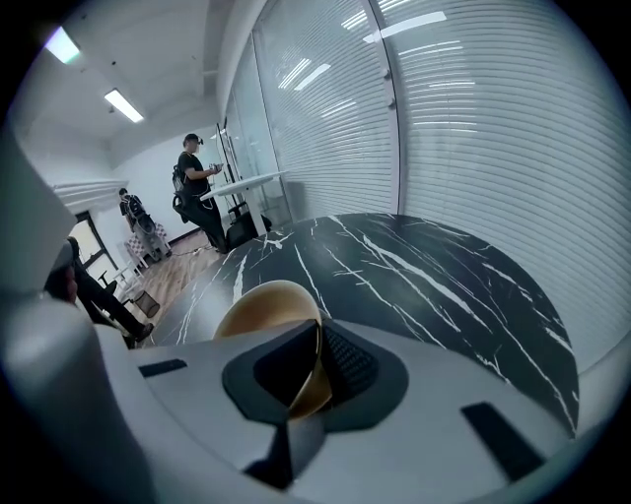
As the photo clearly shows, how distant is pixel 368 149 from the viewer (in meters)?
0.515

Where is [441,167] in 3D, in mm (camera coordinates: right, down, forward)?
(364, -237, 337)

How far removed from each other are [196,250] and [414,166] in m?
3.252

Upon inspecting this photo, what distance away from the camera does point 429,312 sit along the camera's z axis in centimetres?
17.0

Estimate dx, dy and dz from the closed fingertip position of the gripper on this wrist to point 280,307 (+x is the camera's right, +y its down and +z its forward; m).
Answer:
(-0.033, 0.009, 0.035)

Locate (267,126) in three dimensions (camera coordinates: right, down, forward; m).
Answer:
(-0.466, -1.077, 1.062)

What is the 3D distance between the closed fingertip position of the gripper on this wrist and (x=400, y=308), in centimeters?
15.2

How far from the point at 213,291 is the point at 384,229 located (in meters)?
0.446

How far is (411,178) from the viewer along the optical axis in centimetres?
43.5

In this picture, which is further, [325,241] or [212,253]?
[212,253]

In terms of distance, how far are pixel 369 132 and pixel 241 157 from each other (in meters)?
2.747

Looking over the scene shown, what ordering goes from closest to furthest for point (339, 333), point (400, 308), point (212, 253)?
point (339, 333) < point (400, 308) < point (212, 253)

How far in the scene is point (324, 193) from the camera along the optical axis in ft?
2.920

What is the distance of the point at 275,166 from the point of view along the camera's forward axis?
128.0 centimetres

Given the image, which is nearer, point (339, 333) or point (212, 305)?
point (339, 333)

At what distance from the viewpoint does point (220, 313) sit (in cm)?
22.2

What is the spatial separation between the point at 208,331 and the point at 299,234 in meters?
0.330

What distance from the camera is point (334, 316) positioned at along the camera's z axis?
0.198 meters

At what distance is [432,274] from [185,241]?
4.449 meters

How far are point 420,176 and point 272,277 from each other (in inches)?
21.00

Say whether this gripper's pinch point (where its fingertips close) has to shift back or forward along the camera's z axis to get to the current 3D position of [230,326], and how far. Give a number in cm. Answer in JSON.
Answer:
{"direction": "forward", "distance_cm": 2.4}

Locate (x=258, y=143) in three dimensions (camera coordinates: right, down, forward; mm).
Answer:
(-677, -1152, 1374)

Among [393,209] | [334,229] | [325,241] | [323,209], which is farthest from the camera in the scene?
[323,209]

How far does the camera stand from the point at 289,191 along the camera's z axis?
1.299m

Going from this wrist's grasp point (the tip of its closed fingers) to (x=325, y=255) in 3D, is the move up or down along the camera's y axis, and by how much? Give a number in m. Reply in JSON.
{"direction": "up", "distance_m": 0.033}

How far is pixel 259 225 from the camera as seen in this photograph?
1.110 metres

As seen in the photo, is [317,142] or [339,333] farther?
[317,142]
